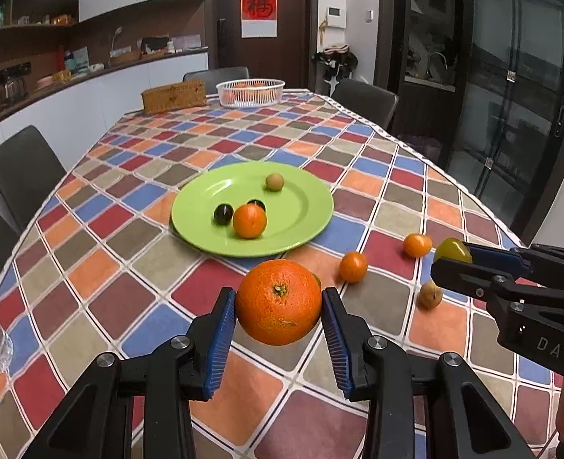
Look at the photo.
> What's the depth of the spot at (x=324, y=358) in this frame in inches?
7.9
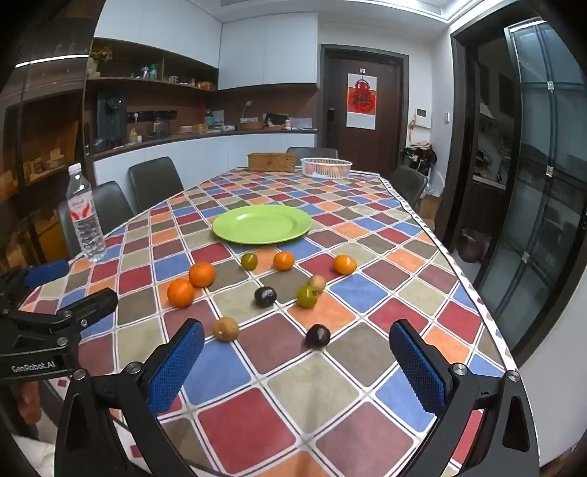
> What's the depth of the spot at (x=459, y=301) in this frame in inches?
11.5
